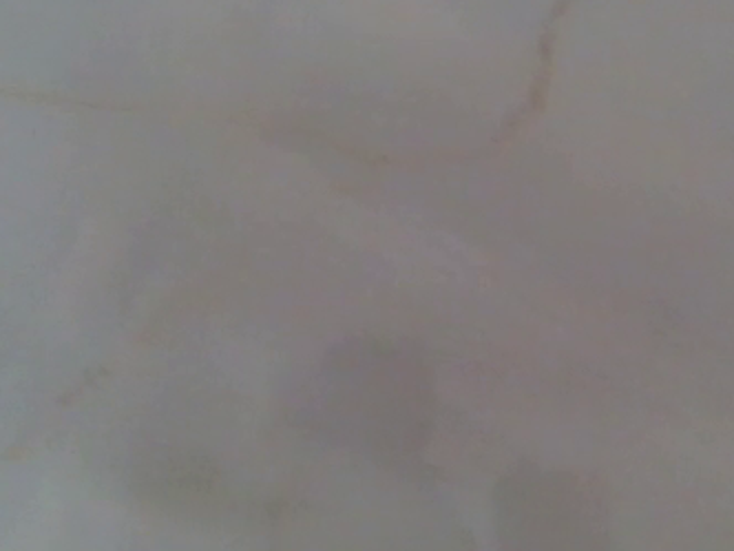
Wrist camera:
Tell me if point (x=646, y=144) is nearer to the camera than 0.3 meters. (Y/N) Y
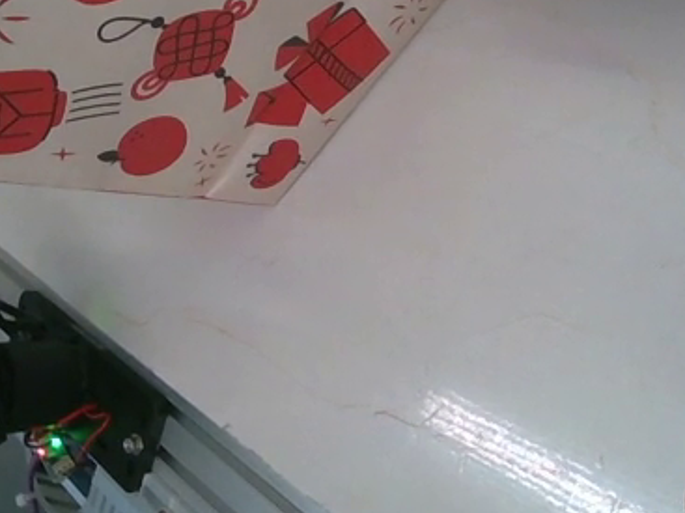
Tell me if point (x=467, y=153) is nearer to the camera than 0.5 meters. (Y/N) Y
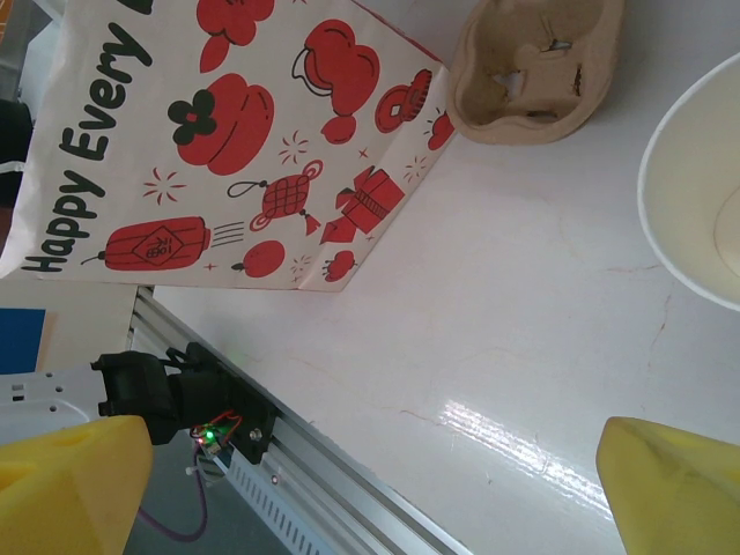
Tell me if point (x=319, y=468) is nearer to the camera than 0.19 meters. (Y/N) N
